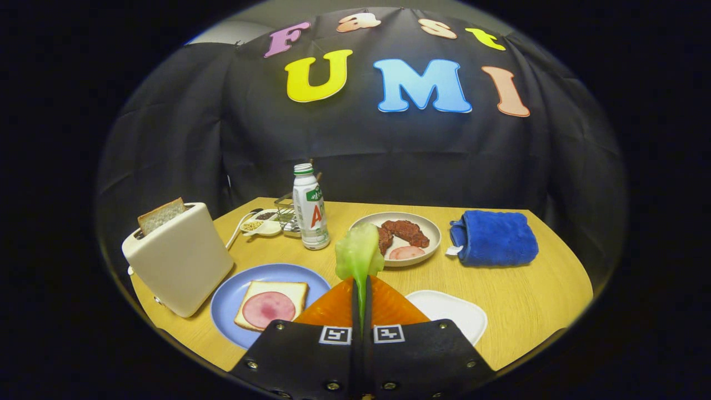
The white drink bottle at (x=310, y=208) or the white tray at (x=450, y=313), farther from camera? white drink bottle
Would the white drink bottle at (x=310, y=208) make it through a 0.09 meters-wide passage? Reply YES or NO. YES
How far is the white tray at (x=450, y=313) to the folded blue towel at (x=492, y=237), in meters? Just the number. 0.196
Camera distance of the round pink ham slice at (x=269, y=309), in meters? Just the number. 0.190
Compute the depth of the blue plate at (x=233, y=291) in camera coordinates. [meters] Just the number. 0.219
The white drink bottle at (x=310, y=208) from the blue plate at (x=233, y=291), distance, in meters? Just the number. 0.246
